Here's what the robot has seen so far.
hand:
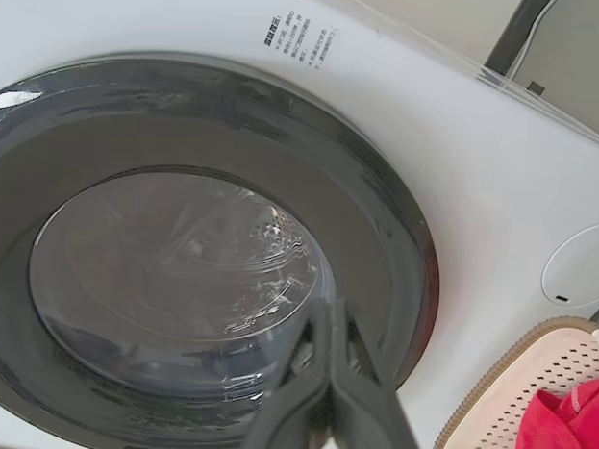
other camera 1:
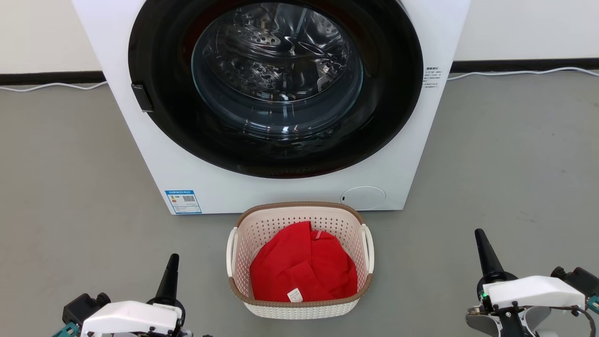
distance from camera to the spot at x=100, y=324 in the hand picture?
I'd say 53.0 cm.
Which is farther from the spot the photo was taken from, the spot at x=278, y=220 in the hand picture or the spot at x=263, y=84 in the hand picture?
the spot at x=278, y=220 in the hand picture
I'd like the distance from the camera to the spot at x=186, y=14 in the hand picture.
The depth is 34.6 cm.
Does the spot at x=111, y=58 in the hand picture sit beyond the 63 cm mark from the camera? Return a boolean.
false
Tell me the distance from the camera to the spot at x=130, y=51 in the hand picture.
35.5 cm.
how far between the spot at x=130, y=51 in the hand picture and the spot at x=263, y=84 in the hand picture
I'd say 10.6 cm.
